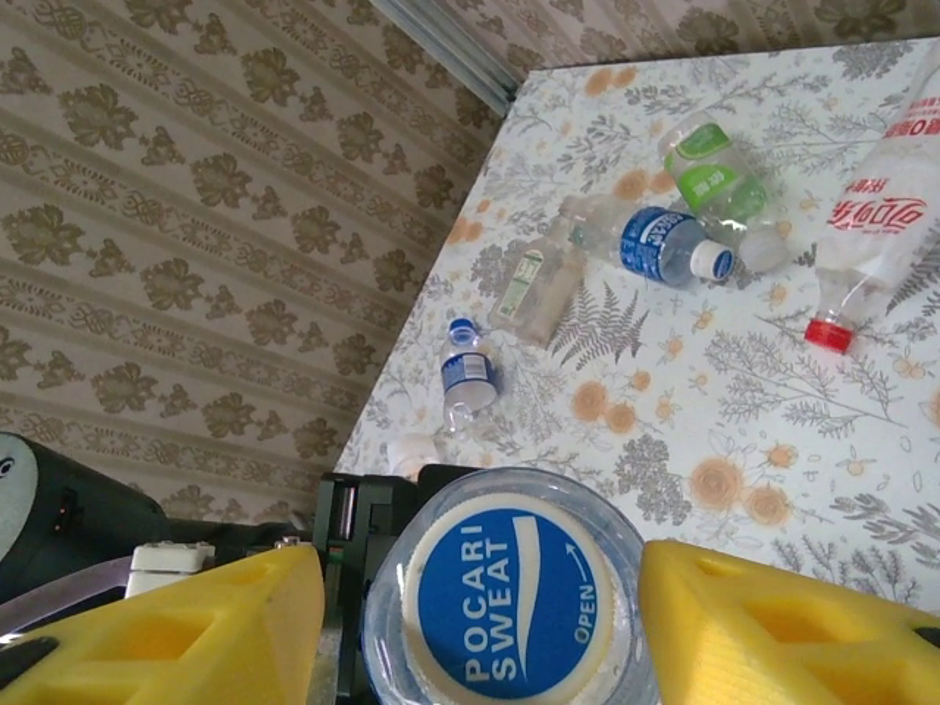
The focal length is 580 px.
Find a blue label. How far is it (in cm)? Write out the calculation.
Position in the image: (507, 588)
Opposite edges: (417, 603), (597, 603)
Size in pixels = 597 − 417 = 180 px
Actual size ≈ 3.3 cm
Depth = focal length × actual size / size in pixels = 580 × 3.3 / 180 = 10.6 cm
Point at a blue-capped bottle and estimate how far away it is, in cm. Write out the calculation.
Position in the image: (467, 375)
Opposite edges: (442, 376), (494, 372)
Size in pixels = √((494 − 442)² + (376 − 372)²) = 52 px
Actual size ≈ 5.7 cm
Depth = focal length × actual size / size in pixels = 580 × 5.7 / 52 = 63.6 cm
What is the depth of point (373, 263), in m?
0.852
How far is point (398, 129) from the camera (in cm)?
81.4
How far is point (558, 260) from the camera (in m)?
0.614
